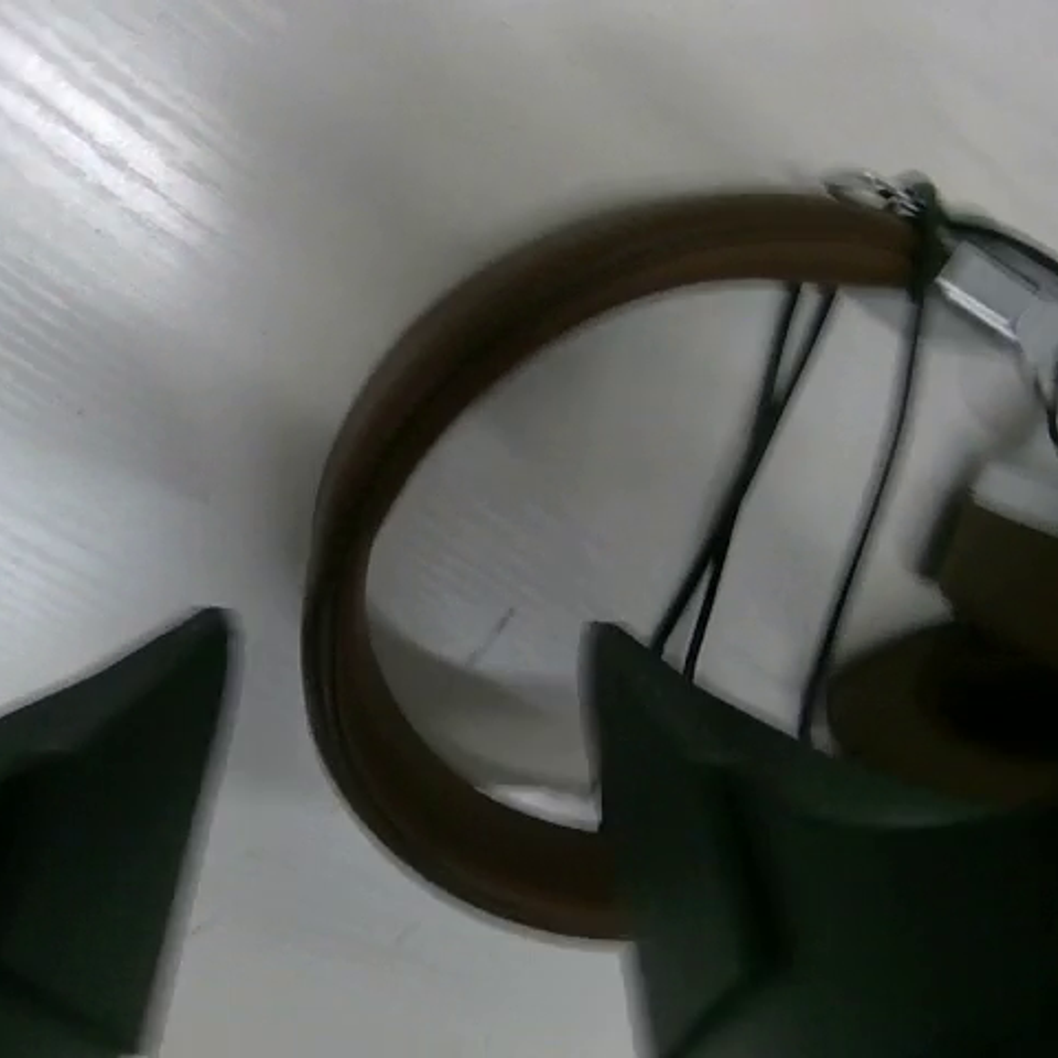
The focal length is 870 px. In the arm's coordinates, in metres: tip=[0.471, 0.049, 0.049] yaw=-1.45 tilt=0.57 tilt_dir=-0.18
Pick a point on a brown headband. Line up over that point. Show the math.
Brown headband: at (534, 871)
Where the gripper would land: (380, 564)
Error right in the picture ≈ 0.028 m
Error up in the picture ≈ -0.061 m
Picture right, in the arm's axes = (cos(yaw), sin(yaw)) = (cos(-1.45), sin(-1.45)) = (0.121, -0.993)
Picture up, in the arm's axes = (-sin(yaw), cos(yaw)) = (0.993, 0.121)
Move = error right × picture right + error up × picture up = 0.028 × (0.121, -0.993) + (-0.061) × (0.993, 0.121) = (-0.057, -0.035) m
Target = tip + move = (0.471, 0.049) + (-0.057, -0.035) = (0.414, 0.014) m
Distance to move = √((-0.057)² + (-0.035)²) = 0.067 m
Already lined up (within 0.02 m)? 0.067 ≥ 0.02, so no
